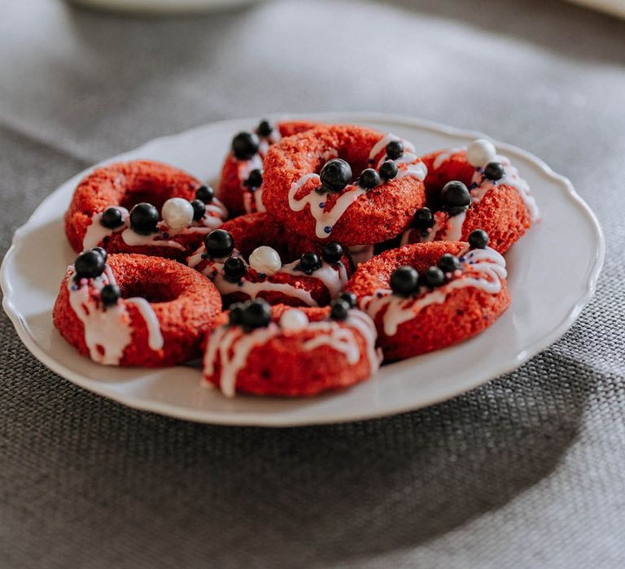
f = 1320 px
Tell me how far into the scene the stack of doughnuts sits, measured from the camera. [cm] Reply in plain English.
Approximately 60.7cm.
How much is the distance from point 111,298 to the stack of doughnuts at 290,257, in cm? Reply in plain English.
10.0cm or so.
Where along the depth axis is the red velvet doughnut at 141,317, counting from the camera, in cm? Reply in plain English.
53.7cm from the camera.
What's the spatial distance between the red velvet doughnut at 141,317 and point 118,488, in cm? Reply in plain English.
Just about 7.0cm.
